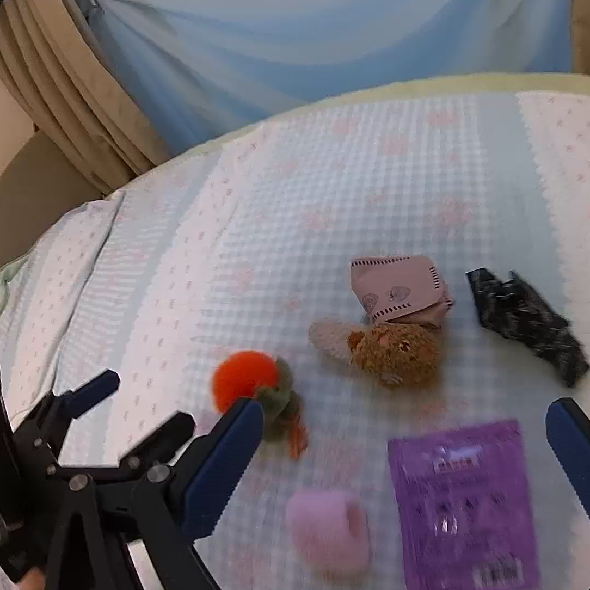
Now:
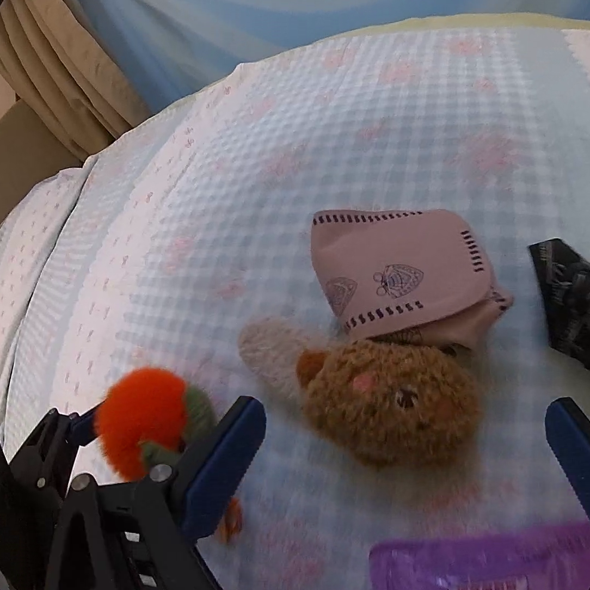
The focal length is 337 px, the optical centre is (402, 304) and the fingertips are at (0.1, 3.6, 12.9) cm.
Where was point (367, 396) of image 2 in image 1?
[386, 346]
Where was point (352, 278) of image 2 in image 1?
[375, 293]
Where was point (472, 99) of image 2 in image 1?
[443, 170]
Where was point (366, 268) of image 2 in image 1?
[382, 288]
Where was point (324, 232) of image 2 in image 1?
[358, 270]
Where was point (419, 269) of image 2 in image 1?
[409, 288]
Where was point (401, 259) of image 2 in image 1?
[399, 283]
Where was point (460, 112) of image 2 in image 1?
[434, 181]
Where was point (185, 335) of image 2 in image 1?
[259, 334]
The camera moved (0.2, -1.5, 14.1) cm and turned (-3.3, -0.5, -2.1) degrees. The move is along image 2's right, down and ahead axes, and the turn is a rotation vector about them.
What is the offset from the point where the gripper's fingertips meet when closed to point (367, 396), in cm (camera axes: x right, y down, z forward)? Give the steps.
In image 1: (386, 346)
Lens distortion: small
With the camera's turn undone = (386, 346) rotated by (3.3, 0.5, 2.1) degrees = (388, 326)
Shift in y = 326 - 396 = -70 px
Pixels from centre = 326 - 304 = 22 px
Depth = (focal length · move down - pixels from centre · move ahead) / shift = (337 · (-1.5) - 22 · 14.1) / (-70) = (-505.5 - 310.2) / (-70) = -815.7 / (-70) = 11.7 cm
Right of the camera = (x - centre x) · depth / focal length = (367 - 402) · 11.7 / 337 = -1.2 cm
Down from the camera = (y - centre y) · depth / focal length = (396 - 304) · 11.7 / 337 = 3.2 cm
From the fingertips = (right, down, depth) - fingertips = (-1.2, 3.2, 11.7) - (0.1, 3.6, 12.9) = (-1.3, -0.4, -1.2) cm
Between the fingers? yes
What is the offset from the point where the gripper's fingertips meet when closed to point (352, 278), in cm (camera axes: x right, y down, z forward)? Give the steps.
In image 1: (375, 293)
Lens distortion: small
With the camera's turn undone = (375, 293) rotated by (3.3, 0.5, 2.1) degrees = (379, 273)
Shift in x = 379 - 352 = 27 px
Pixels from centre = 379 - 402 = -23 px
Depth = (focal length · move right - pixels from centre · move ahead) / shift = (337 · 0.2 - (-23) · 14.1) / 27 = (67.4 - (-324.3)) / 27 = 391.7 / 27 = 14.5 cm
Right of the camera = (x - centre x) · depth / focal length = (352 - 402) · 14.5 / 337 = -2.2 cm
Down from the camera = (y - centre y) · depth / focal length = (278 - 304) · 14.5 / 337 = -1.1 cm
From the fingertips = (right, down, depth) - fingertips = (-2.2, -1.1, 14.5) - (0.1, 3.6, 12.9) = (-2.3, -4.7, 1.6) cm
Between the fingers? no
